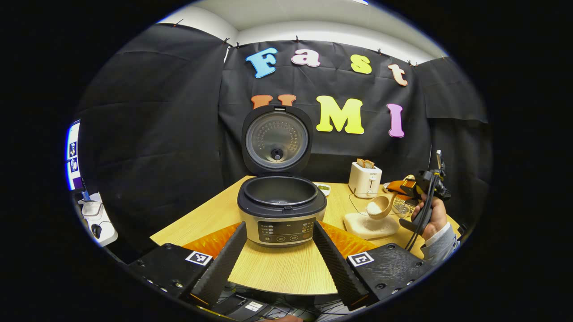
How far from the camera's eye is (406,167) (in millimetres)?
873

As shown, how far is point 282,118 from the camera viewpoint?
39.9 cm

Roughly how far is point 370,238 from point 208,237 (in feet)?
1.307

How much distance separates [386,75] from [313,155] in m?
1.041

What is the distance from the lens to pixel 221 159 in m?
0.989

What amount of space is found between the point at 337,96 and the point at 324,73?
24.0cm

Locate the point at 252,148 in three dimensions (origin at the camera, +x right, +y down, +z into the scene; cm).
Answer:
(-10.1, -4.8, 42.5)

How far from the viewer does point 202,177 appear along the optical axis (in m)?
0.852

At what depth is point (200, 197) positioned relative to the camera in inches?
32.83

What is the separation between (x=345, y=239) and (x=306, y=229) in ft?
0.642

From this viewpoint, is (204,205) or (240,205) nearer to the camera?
(240,205)

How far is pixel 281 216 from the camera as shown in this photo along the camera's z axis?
0.254 metres

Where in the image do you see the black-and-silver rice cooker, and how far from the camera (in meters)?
[281, 210], 0.267 meters

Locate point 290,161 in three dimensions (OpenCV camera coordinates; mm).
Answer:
(15, -3, 444)

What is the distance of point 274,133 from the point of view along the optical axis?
42.3cm

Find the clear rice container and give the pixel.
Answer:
(370, 223)

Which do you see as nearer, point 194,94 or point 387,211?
point 387,211

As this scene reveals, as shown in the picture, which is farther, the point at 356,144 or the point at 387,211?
the point at 356,144

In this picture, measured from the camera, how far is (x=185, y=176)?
0.735 m
